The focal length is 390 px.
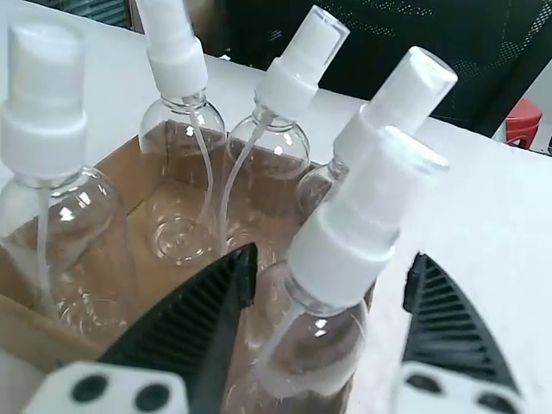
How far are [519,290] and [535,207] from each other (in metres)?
0.105

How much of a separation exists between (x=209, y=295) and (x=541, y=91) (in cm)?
213.1

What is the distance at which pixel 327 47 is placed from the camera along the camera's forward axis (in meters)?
0.171

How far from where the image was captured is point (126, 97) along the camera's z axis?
386 mm

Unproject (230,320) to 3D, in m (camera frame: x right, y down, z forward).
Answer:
(-0.011, 0.034, 0.112)

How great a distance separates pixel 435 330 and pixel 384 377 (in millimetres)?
129

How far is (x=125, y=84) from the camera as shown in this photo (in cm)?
40.6

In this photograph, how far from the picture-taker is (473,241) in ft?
0.943

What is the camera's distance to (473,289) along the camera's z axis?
0.254m

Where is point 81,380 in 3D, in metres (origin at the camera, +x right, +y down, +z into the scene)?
(-0.036, 0.034, 0.075)

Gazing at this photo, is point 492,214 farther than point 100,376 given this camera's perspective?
Yes

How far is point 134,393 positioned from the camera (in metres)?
0.073

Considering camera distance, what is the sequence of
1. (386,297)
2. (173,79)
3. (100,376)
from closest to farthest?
(100,376), (173,79), (386,297)

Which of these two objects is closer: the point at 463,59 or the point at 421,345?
the point at 421,345

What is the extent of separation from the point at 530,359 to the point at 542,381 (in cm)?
1.3

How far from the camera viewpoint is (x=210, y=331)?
0.097 meters

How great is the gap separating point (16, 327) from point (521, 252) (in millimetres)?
314

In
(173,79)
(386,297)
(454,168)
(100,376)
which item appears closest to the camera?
(100,376)

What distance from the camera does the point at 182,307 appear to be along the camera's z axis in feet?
0.333

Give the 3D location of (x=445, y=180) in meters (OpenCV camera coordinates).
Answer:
(0.152, -0.019, 0.341)

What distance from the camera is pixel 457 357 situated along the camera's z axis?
0.083m
